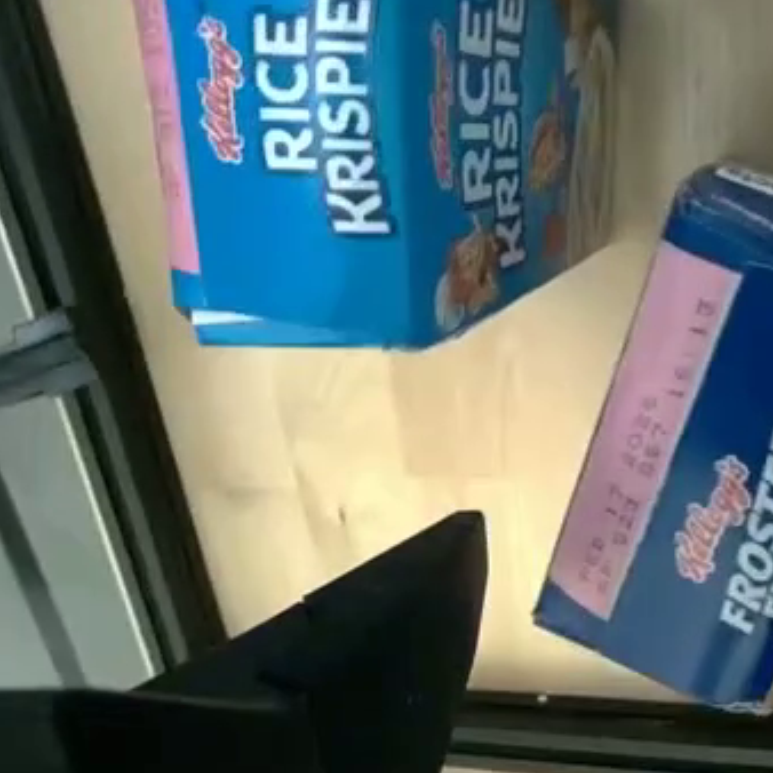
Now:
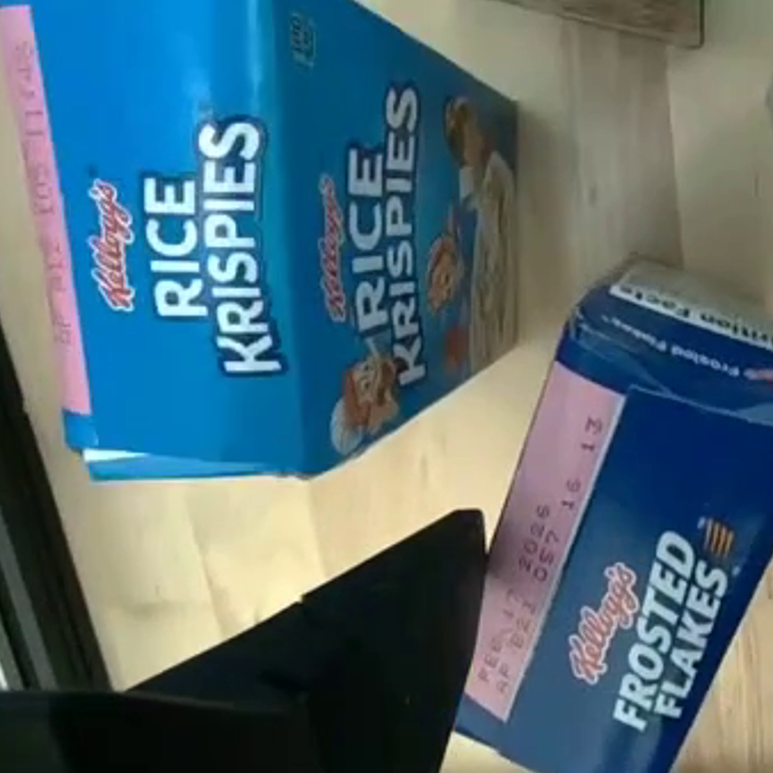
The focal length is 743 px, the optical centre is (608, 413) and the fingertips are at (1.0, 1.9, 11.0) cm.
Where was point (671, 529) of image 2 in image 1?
out of view
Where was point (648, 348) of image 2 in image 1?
[761, 228]
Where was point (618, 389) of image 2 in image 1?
[734, 267]
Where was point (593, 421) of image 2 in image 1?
[705, 303]
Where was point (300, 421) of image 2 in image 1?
[407, 290]
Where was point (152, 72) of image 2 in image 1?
out of view
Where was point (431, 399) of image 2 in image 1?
[529, 286]
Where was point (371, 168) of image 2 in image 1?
[482, 24]
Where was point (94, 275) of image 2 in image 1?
[204, 123]
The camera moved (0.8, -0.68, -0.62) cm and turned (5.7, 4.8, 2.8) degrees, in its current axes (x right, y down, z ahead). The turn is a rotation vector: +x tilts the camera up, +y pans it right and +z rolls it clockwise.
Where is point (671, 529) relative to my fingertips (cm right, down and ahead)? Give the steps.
In image 1: out of view, so can't triangulate
Depth: about 10.5 cm
Right of the camera = (x - centre x) * depth / focal length = (671 - 608) * 10.5 / 743 = 0.9 cm
Down from the camera = (y - centre y) * depth / focal length = (529 - 413) * 10.5 / 743 = 1.6 cm
From the fingertips = (right, down, depth) - fingertips = (0.9, 1.6, 10.5) - (1.0, 1.9, 11.0) = (-0.1, -0.3, -0.5) cm
Between the fingers? yes
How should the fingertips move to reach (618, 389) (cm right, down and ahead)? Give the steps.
In image 1: (734, 267)
Lens distortion: small
Corrected for the turn = (734, 267) rotated by (-5.7, -4.8, -2.8) degrees = (664, 339)
Disparity in y = 339 - 389 = -50 px
Pixels from centre = 339 - 413 = -74 px
Depth = (focal length * move down - pixels from centre * move ahead) / disparity = (743 * (-0.68) - (-74) * (-0.62)) / (-50) = (-505.24 - 45.88) / (-50) = -551.12 / (-50) = 11.0 cm
Right of the camera = (x - centre x) * depth / focal length = (618 - 608) * 11.0 / 743 = 0.1 cm
Down from the camera = (y - centre y) * depth / focal length = (389 - 413) * 11.0 / 743 = -0.4 cm
From the fingertips = (right, down, depth) - fingertips = (0.1, -0.4, 11.0) - (1.0, 1.9, 11.0) = (-0.9, -2.3, 0.0) cm
Between the fingers? no
